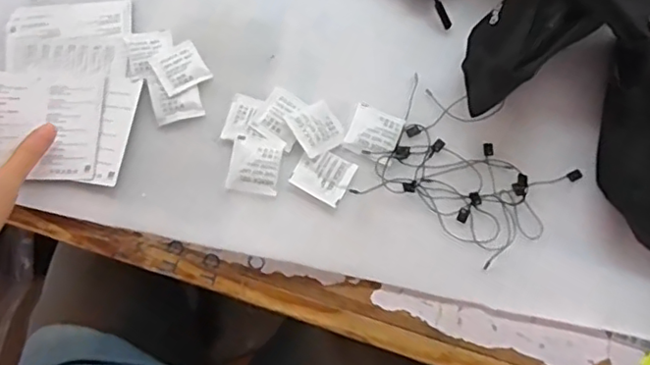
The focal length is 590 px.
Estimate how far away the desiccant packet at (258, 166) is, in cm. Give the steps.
Endpoints: (259, 136), (249, 194)
Real size ≈ 4.5 cm
Size in the image = sqrt((259 - 249)^2 + (194 - 136)^2) = 59 px
Depth = focal length * real size / size in the image = 590 * 4.5 / 59 = 45.0 cm
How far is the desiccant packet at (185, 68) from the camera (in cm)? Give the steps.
Endpoints: (158, 81), (201, 56)
Real size ≈ 4.1 cm
Size in the image = sqrt((201 - 158)^2 + (81 - 56)^2) = 50 px
Depth = focal length * real size / size in the image = 590 * 4.1 / 50 = 48.4 cm
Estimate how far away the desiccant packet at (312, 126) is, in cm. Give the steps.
Endpoints: (304, 106), (330, 151)
Real size ≈ 4.0 cm
Size in the image = sqrt((330 - 304)^2 + (151 - 106)^2) = 52 px
Depth = focal length * real size / size in the image = 590 * 4.0 / 52 = 45.4 cm
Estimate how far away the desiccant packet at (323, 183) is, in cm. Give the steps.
Endpoints: (298, 161), (348, 188)
Real size ≈ 4.3 cm
Size in the image = sqrt((348 - 298)^2 + (188 - 161)^2) = 57 px
Depth = focal length * real size / size in the image = 590 * 4.3 / 57 = 44.5 cm
